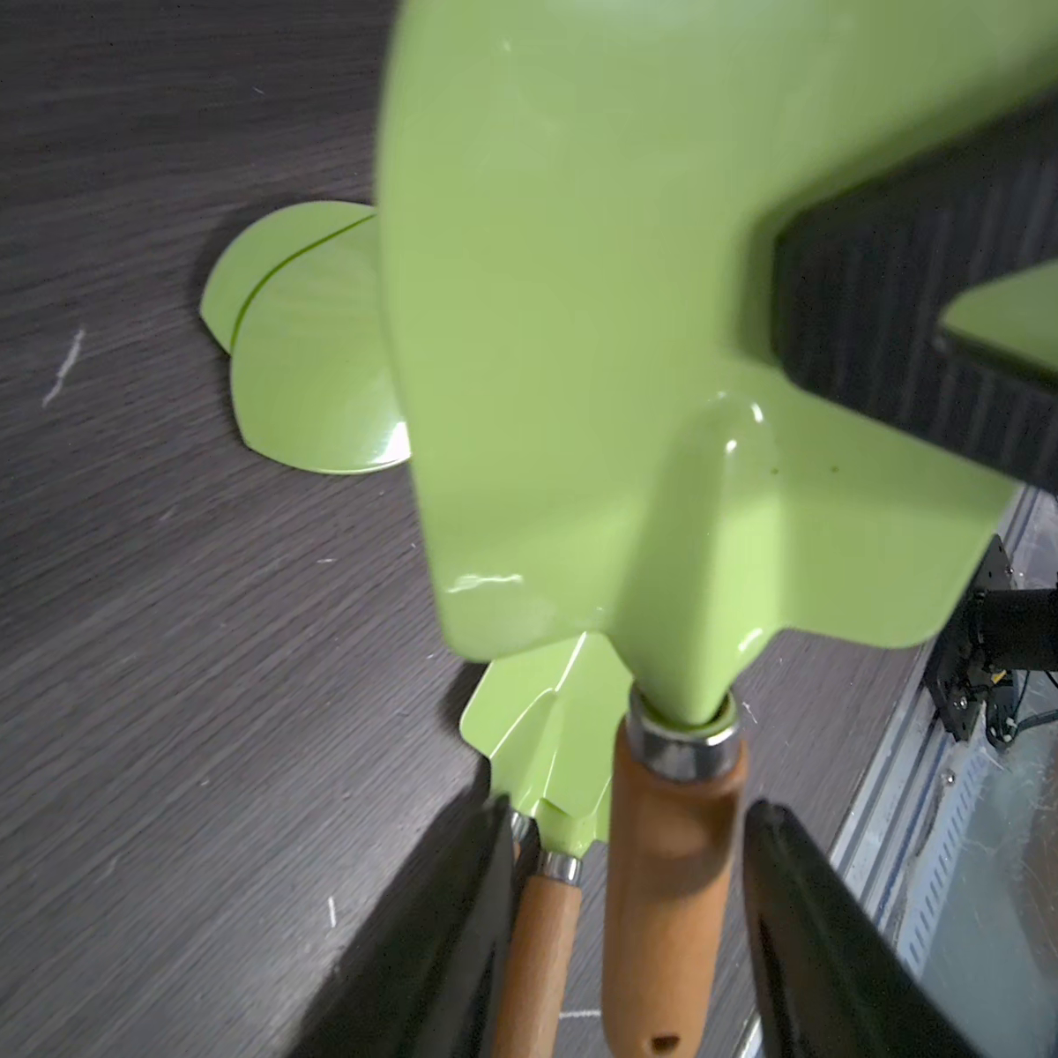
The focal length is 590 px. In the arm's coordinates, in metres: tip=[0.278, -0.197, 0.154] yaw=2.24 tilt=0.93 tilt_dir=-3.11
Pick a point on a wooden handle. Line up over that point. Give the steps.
Wooden handle: at (646, 850)
Spot straight below the gripper: (618, 842)
Gap right in the image: about -0.008 m (measured in the arm's xy plane; from this camera angle, the point appears right of the landing spot)
Gap up in the image: about 0.004 m
Image right, in the arm's axes = (cos(yaw), sin(yaw)) = (cos(2.24), sin(2.24)) = (-0.620, 0.784)
Image up, in the arm's axes = (-sin(yaw), cos(yaw)) = (-0.784, -0.620)
Move = gap right * image right + gap up * image up = -0.008 * (-0.620, 0.784) + 0.004 * (-0.784, -0.620) = (0.002, -0.009) m
Target = tip + move = (0.278, -0.197) + (0.002, -0.009) = (0.280, -0.206) m
Length of the move = sqrt(0.002^2 + (-0.009)^2) = 0.009 m
Lined up to begin with (within 0.02 m)? 0.009 < 0.02, so yes
